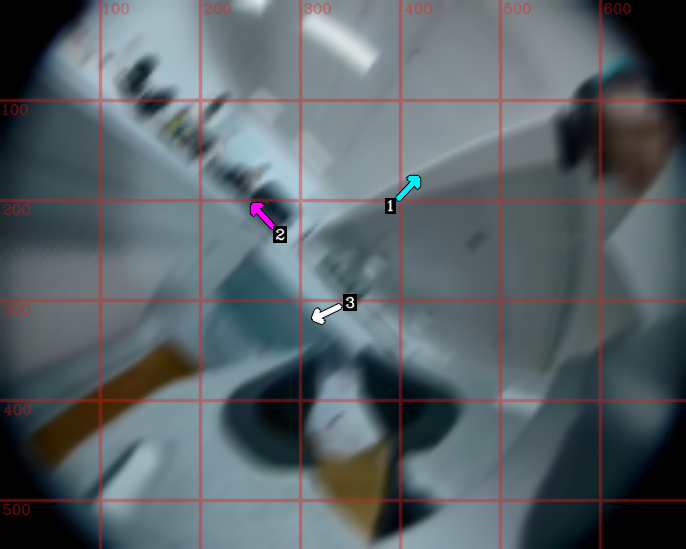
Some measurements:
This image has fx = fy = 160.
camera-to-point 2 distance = 1139 millimetres
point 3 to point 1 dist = 1444 millimetres
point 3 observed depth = 475 millimetres
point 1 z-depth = 1241 millimetres
